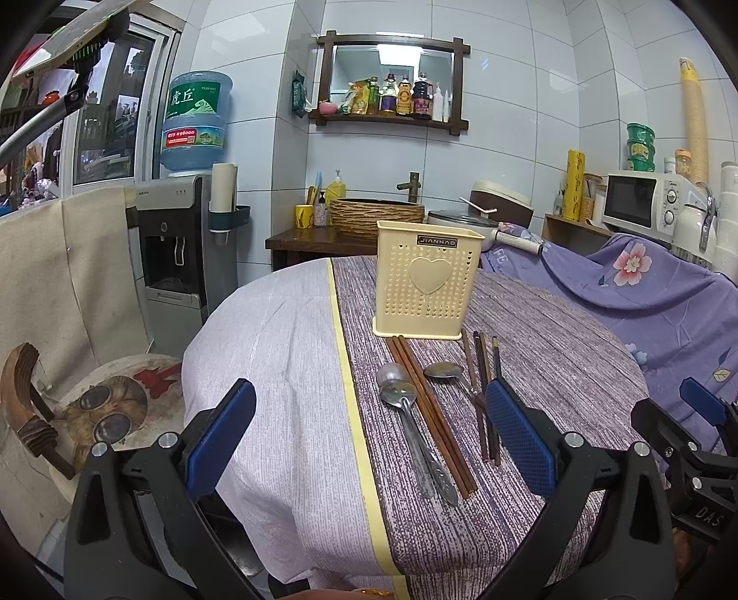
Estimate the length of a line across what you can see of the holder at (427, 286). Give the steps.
Real size: about 13.0 cm
Edge pixels: (377, 278), (473, 283)
Size in the image = sqrt((473 - 377)^2 + (283 - 278)^2) = 96 px
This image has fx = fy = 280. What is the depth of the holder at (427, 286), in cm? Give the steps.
Distance from the camera = focal length * real size / size in the image = 280 * 13.0 / 96 = 37.9 cm
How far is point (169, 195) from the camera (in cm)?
72.6
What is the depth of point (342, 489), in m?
0.176
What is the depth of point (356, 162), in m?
1.286
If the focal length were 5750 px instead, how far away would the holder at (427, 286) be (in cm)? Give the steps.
Distance from the camera = focal length * real size / size in the image = 5750 * 13.0 / 96 = 778.6 cm
